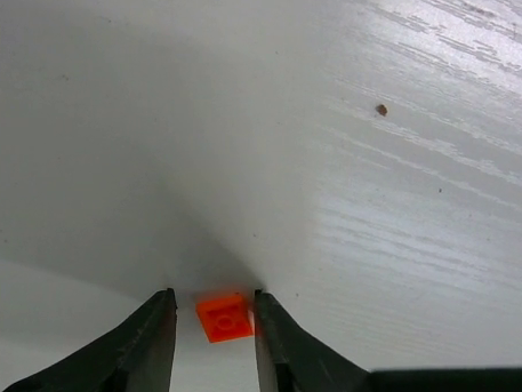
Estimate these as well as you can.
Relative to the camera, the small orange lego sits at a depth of 15 cm.
